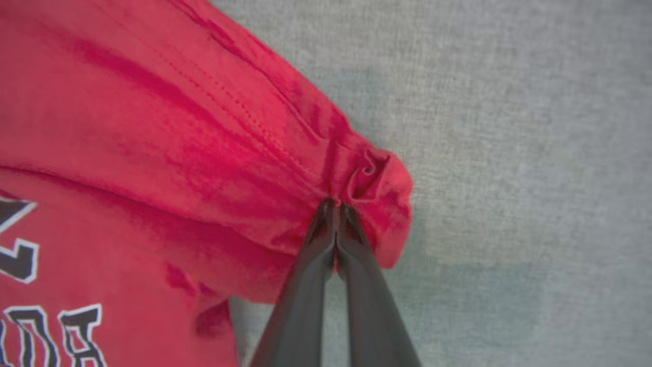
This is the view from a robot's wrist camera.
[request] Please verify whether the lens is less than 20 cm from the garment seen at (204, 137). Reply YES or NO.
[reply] YES
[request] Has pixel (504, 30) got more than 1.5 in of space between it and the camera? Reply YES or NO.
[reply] YES
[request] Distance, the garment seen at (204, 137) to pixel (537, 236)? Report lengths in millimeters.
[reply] 141
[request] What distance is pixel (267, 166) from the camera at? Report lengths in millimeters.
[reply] 97
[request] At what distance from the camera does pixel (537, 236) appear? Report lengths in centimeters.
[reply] 10.1
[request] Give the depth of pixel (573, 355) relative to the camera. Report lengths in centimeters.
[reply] 11.8
